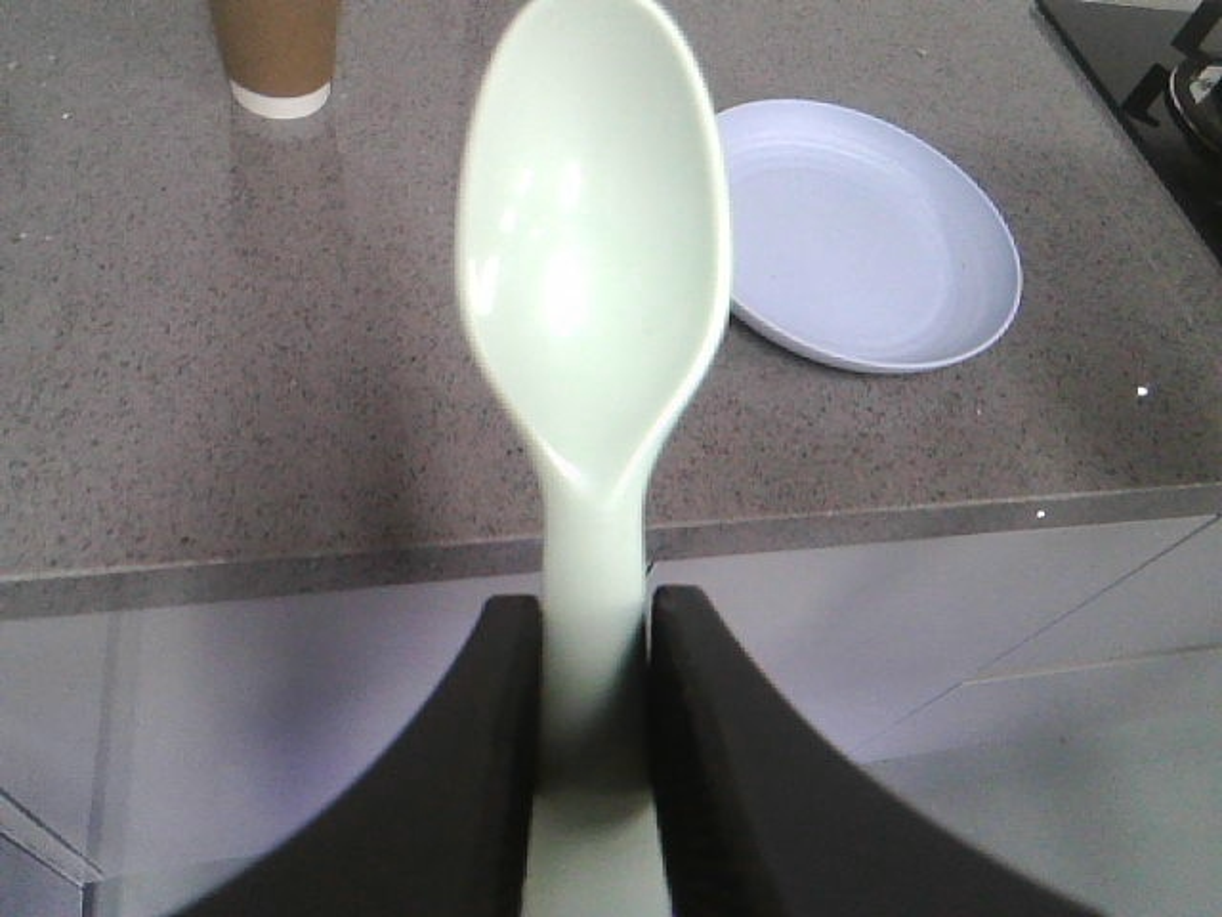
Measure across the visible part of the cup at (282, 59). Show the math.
Physical size: about 6.3 cm
Opposite edges: (222, 59), (335, 59)
Size in the image = 335 - 222 = 113 px
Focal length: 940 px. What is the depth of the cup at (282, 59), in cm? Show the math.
Depth = focal length * physical size / size in the image = 940 * 6.3 / 113 = 52.4 cm
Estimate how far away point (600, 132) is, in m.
0.14
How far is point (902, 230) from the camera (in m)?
0.62
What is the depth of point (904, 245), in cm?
60.9
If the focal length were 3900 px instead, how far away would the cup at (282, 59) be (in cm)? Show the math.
Depth = focal length * physical size / size in the image = 3900 * 6.3 / 113 = 217.4 cm
